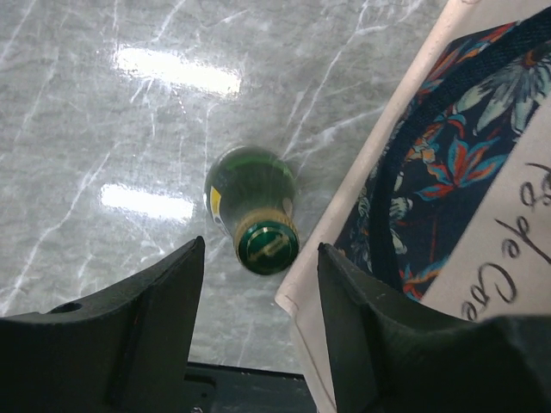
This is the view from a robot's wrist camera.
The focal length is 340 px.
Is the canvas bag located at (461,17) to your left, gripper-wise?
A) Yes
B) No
B)

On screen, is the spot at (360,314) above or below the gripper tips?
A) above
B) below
B)

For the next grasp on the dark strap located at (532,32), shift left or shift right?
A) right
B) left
A)

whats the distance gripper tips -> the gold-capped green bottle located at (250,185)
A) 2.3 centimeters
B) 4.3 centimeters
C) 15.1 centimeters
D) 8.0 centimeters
B)

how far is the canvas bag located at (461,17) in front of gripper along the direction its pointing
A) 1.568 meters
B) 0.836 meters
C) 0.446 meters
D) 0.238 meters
D)

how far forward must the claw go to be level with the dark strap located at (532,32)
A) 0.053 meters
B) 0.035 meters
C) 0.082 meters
C)

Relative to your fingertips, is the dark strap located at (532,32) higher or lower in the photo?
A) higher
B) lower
A)

